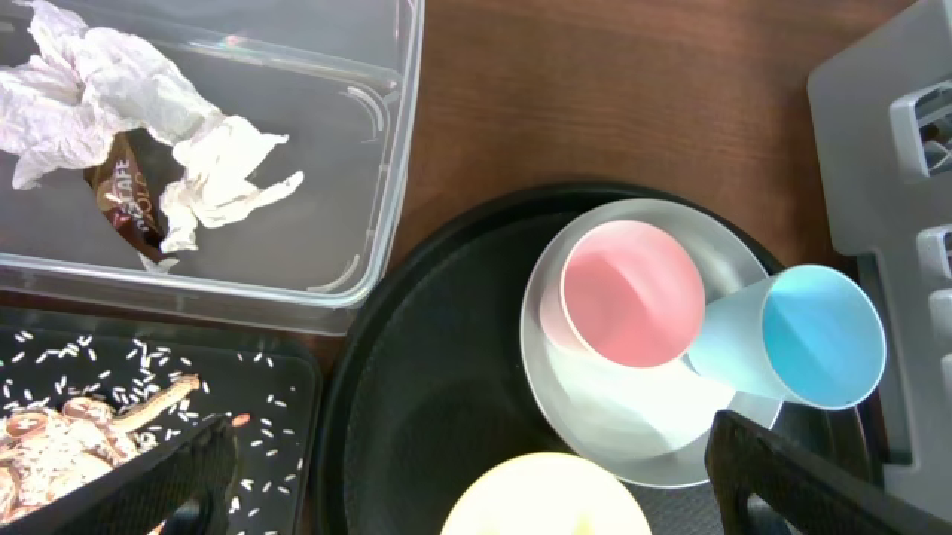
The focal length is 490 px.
<question>From the fingertips, how far forward (along the gripper axis) is the brown wrapper at pixel (128, 201)? Tell me briefly.</question>
<answer>18.8 centimetres more.</answer>
<question>Estimate how far the brown wrapper at pixel (128, 201) sits to the left or right of the gripper tips. Tell me briefly.</question>
<answer>Around 19.7 centimetres left.</answer>
